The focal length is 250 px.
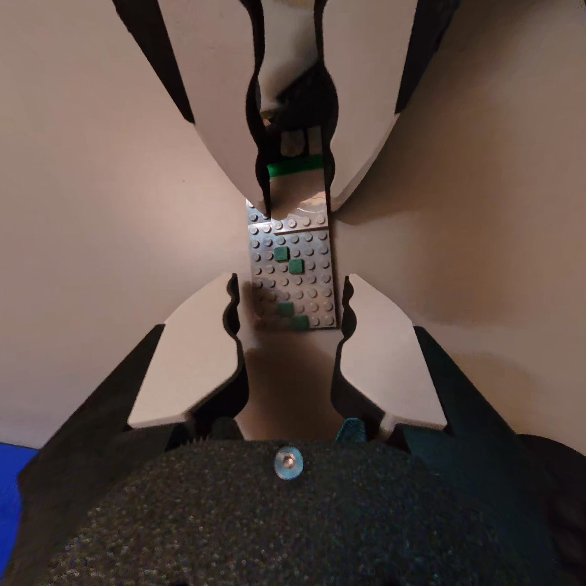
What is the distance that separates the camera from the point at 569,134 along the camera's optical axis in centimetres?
13.3

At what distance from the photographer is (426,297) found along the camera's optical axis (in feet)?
0.465

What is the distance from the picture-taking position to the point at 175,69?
8.2cm

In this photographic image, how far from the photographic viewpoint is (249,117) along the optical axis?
0.317 feet

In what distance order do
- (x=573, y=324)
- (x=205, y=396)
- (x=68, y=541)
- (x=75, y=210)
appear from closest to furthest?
(x=68, y=541)
(x=205, y=396)
(x=573, y=324)
(x=75, y=210)

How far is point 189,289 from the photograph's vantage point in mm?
157

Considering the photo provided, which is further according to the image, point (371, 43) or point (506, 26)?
point (506, 26)

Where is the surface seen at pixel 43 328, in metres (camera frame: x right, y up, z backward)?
(-0.169, -0.024, -0.167)

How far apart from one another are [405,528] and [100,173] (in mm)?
225

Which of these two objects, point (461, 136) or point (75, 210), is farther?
point (75, 210)

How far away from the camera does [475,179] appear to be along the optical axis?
139 millimetres

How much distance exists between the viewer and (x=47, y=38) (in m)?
0.168

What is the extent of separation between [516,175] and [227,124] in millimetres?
155

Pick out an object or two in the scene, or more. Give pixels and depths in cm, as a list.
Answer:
- grey studded plate (293,273): 14.3 cm
- pale bench (111,222): 16.2 cm
- bright green strip (294,166): 13.9 cm

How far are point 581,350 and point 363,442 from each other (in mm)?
160

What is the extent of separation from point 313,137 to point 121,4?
90 mm

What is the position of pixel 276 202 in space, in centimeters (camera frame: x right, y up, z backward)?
(-0.9, 5.2, -14.2)

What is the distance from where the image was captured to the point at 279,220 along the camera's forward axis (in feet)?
0.469
